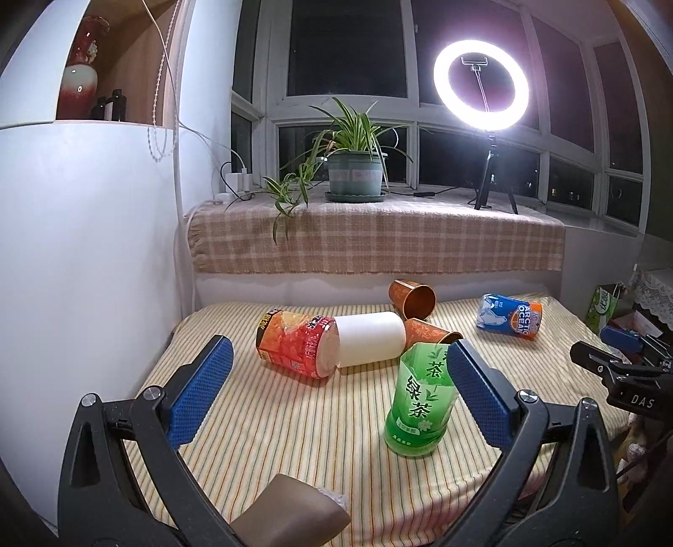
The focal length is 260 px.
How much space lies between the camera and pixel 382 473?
0.193 metres

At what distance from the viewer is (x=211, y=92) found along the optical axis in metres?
0.512

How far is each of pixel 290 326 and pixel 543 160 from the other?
166.8cm

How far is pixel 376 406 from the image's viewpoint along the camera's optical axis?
0.281 meters

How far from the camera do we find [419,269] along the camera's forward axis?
1.701 ft

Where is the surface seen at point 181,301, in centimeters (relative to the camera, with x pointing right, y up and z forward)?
(-34.6, -7.7, 49.6)

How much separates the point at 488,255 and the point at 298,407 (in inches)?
19.23

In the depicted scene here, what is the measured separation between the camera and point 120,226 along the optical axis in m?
0.300

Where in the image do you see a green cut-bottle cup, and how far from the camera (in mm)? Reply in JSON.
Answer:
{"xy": [420, 404], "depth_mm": 183}

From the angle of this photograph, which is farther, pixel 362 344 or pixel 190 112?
pixel 190 112

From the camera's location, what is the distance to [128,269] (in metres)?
0.326

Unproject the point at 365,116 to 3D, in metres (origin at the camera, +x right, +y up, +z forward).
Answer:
(0.058, 0.318, 0.480)

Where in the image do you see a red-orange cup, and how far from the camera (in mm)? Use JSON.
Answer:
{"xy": [294, 346], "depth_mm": 305}

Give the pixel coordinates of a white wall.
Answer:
(84, 252)

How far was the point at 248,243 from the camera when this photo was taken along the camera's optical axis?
0.499 meters

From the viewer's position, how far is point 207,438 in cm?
22.0

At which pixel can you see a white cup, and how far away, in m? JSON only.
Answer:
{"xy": [368, 338], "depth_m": 0.331}

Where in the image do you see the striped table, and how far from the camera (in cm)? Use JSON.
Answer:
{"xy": [294, 425], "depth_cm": 25.4}

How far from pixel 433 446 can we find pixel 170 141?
655 mm

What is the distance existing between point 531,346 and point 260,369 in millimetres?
458

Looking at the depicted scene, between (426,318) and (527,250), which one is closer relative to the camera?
(426,318)
